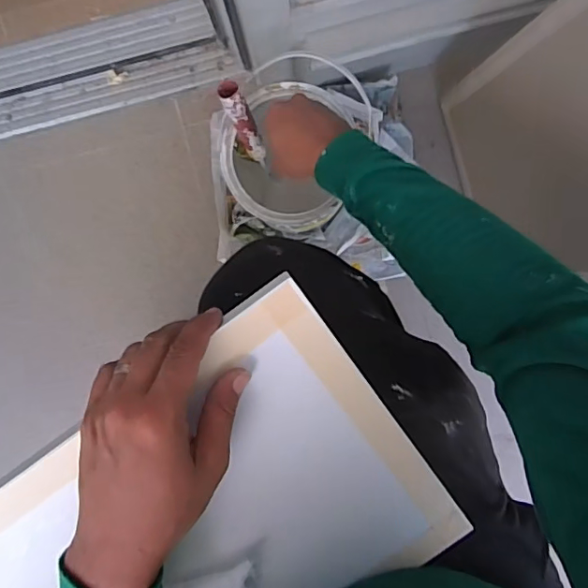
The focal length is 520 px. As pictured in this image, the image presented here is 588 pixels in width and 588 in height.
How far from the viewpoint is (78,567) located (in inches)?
12.19

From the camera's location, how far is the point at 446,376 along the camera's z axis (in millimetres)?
440

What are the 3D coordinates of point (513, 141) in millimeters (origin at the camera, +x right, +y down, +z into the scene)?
(325, -225, 770)

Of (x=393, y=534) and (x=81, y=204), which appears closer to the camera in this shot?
(x=393, y=534)

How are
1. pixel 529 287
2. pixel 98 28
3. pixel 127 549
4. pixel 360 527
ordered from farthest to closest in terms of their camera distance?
pixel 98 28 > pixel 360 527 > pixel 529 287 > pixel 127 549

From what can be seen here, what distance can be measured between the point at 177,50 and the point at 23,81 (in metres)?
0.24

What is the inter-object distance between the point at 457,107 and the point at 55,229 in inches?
25.95

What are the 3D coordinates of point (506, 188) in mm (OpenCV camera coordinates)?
(324, -161, 797)

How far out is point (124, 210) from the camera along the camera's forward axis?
0.84 meters

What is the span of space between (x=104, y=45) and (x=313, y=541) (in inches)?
28.63

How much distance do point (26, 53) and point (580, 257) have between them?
2.795ft

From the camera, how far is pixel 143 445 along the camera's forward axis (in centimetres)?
29.8

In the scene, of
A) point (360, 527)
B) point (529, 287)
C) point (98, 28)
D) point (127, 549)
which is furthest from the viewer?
point (98, 28)

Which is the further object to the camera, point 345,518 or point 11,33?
point 11,33

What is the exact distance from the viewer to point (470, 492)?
434mm

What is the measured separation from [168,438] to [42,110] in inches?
28.01

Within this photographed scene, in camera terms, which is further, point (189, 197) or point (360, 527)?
point (189, 197)

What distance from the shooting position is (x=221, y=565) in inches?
15.30

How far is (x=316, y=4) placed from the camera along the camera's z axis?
0.61 m

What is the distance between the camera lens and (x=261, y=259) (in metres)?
0.43

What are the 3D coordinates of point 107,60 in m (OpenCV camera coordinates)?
(-0.276, -0.346, 0.771)

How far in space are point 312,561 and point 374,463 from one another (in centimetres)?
9.7

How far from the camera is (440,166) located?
806 mm
